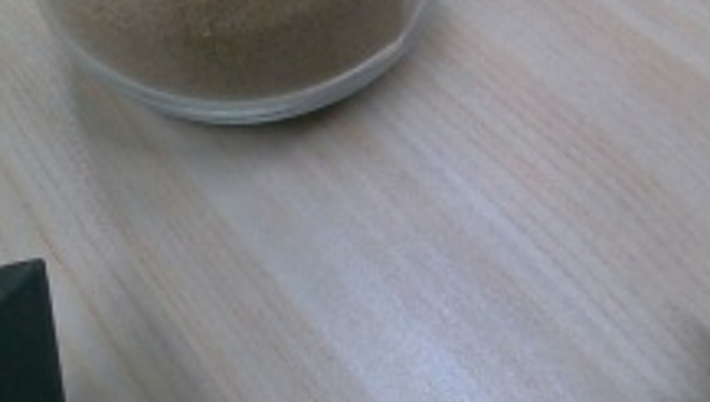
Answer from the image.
Input: What's the depth to the spot at (384, 380), in cm? Roughly is fine.
Output: The spot at (384, 380) lies at roughly 11 cm from the camera.
Input: Which is the more distant of the spot at (24, 266) and the spot at (158, 217)?
Output: Between the spot at (24, 266) and the spot at (158, 217), the object deeper in the scene is the spot at (158, 217).
Input: Distance of the spot at (652, 210) from the lens, in cm? Roughly is fine.
Output: The distance between the lens and the spot at (652, 210) is 12 cm.
Input: For this image, determine the depth of the spot at (53, 86). [cm] Roughly is fine.
Output: The spot at (53, 86) is at a depth of 13 cm.
